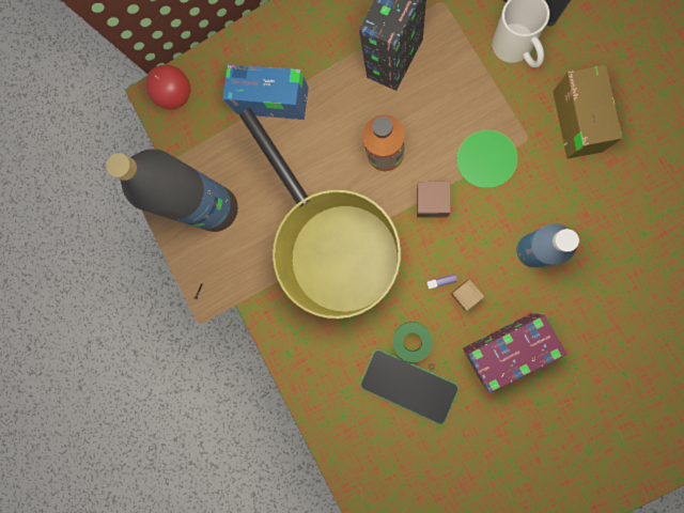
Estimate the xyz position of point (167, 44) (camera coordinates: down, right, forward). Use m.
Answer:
(-0.506, -0.416, 1.148)

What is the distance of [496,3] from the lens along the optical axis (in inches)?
33.93

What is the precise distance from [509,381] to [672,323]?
0.981 ft

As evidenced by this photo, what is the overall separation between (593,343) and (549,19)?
56.2 cm

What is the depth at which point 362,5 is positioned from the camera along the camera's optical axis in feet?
2.93

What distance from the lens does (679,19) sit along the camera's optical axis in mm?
821

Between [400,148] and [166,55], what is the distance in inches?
29.13

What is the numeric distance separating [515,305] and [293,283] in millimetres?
381

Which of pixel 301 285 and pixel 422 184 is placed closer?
pixel 422 184

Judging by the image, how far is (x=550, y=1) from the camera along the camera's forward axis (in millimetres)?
842

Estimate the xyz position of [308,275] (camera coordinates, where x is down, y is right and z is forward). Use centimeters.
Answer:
(3.4, -6.0, 86.4)

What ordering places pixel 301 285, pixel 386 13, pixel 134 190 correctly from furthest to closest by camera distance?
pixel 301 285 → pixel 386 13 → pixel 134 190

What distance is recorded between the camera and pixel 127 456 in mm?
1520

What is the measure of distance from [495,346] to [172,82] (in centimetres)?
71.0

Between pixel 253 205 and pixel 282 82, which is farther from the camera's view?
pixel 253 205

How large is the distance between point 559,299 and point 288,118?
576 millimetres

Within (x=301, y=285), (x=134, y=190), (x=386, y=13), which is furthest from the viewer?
(x=301, y=285)

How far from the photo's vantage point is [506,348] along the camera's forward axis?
0.74m

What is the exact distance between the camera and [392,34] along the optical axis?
712 millimetres

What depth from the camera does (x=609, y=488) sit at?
781mm

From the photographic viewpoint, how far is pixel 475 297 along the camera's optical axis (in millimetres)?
794

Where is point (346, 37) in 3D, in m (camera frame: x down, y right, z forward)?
(-0.405, 0.009, 0.892)
